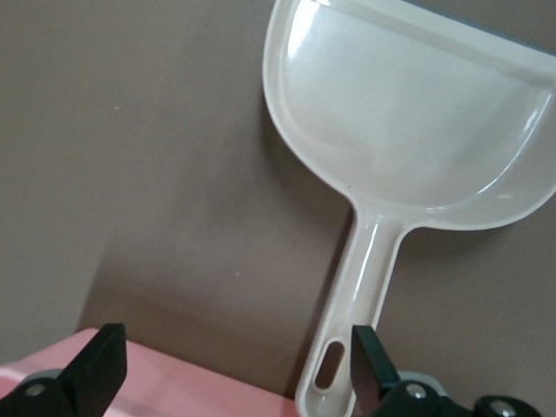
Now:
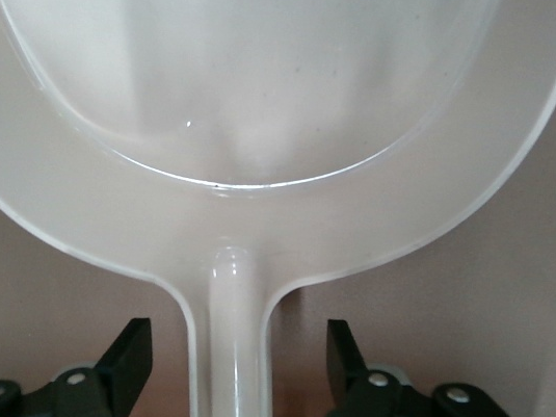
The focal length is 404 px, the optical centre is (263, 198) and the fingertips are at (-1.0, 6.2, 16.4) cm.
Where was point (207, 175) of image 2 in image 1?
[346, 177]
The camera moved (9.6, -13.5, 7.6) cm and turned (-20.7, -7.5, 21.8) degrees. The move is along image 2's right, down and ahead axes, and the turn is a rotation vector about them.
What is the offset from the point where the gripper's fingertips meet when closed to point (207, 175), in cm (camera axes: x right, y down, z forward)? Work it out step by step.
Same point in image 1: (346, 177)
Lens distortion: small
With the camera's turn undone = (346, 177) rotated by (20.7, 7.5, -21.8) degrees = (368, -26)
Disparity in y = -26 − 175 = -201 px
Pixels from centre = -26 − 198 = -224 px
Depth = (focal length × move down − pixels from centre × move ahead) ÷ disparity = (404 × (-13.5) − (-224) × 7.6) ÷ (-201) = (-5454 − (-1702.4)) ÷ (-201) = -3751.6 ÷ (-201) = 18.7 cm
Right of the camera = (x − centre x) × depth ÷ focal length = (207 − 263) × 18.7 ÷ 404 = -2.6 cm
Down from the camera = (y − centre y) × depth ÷ focal length = (175 − 198) × 18.7 ÷ 404 = -1.1 cm
Offset = (right, down, depth) − fingertips = (-2.6, -1.1, 18.7) − (-1.0, 6.2, 16.4) = (-1.6, -7.3, 2.3) cm
Would the fingertips close on that exact spot? no
